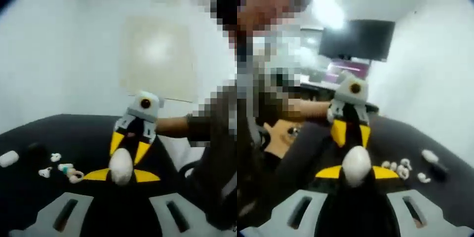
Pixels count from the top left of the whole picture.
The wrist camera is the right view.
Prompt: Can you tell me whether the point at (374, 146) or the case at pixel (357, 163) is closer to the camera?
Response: case at pixel (357, 163)

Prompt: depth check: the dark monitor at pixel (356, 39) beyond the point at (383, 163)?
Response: Yes

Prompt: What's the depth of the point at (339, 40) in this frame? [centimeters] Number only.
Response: 70.7

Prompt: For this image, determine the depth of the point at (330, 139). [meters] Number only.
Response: 0.227

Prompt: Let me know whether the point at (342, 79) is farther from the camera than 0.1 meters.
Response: Yes

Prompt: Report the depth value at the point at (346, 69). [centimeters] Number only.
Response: 76.0

